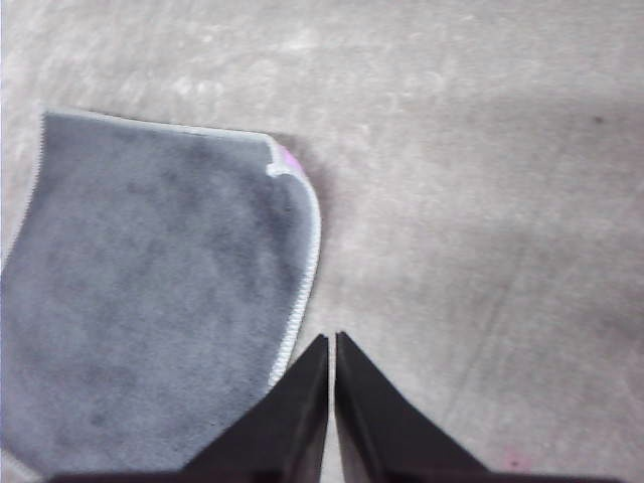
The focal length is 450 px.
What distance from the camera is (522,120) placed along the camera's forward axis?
209mm

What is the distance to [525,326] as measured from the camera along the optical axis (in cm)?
18.5

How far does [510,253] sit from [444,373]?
0.193 feet

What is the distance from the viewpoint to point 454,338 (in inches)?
7.69

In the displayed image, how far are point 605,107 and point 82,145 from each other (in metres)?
0.333

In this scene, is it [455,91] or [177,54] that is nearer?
[455,91]

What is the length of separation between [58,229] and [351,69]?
0.230 metres

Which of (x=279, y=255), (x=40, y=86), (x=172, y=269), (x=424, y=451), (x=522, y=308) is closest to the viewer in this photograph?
(x=424, y=451)

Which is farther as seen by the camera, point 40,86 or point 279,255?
point 40,86

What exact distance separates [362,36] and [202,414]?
0.732ft

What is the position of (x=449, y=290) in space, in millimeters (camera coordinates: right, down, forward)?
(53, 22, 202)

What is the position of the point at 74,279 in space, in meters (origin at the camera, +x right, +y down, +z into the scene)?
(-0.168, 0.026, 0.300)

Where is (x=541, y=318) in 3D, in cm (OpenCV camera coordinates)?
(8.5, 3.2, 18.4)

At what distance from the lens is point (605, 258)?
18.1 centimetres

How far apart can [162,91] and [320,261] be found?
0.599 feet

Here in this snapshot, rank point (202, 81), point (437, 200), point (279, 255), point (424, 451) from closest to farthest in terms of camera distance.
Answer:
point (424, 451) → point (437, 200) → point (279, 255) → point (202, 81)

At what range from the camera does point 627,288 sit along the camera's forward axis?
175 mm

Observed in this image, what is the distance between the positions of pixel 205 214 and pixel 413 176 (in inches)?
4.93

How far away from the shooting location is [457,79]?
228mm

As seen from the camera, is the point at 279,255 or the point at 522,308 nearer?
the point at 522,308

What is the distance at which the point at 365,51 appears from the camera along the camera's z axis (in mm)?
257

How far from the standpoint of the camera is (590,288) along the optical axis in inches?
7.09

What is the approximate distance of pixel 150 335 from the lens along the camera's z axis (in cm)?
26.2
